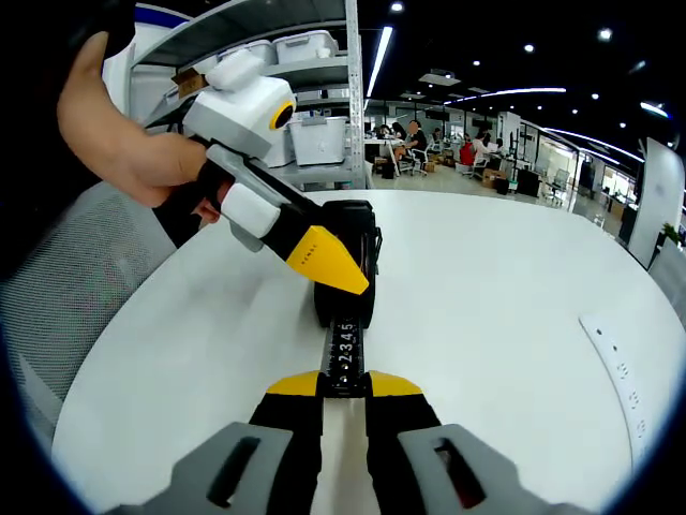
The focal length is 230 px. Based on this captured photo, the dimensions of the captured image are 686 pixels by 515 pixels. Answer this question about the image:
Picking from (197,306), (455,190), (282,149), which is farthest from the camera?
(455,190)

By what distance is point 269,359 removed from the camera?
15.2cm

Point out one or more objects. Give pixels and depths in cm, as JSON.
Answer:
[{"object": "blade", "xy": [345, 343], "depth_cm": 13.5}]

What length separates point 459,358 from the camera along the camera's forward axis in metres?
0.144

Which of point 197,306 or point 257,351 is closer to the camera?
point 257,351

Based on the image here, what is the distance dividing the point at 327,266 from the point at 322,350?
0.066m

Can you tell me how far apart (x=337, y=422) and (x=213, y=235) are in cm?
36.6

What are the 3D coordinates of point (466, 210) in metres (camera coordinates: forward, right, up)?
(0.410, 0.245, 0.112)

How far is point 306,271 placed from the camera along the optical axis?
0.140 meters

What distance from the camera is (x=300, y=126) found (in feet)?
3.261

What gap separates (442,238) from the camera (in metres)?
0.304

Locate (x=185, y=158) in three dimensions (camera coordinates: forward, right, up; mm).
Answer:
(116, -113, 75)

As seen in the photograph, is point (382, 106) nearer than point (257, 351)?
No

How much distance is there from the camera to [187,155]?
0.380 feet

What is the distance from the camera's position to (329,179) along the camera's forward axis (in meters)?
0.965

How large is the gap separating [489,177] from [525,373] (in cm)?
460.8

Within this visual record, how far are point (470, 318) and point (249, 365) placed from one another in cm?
18.7

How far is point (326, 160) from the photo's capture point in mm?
1088
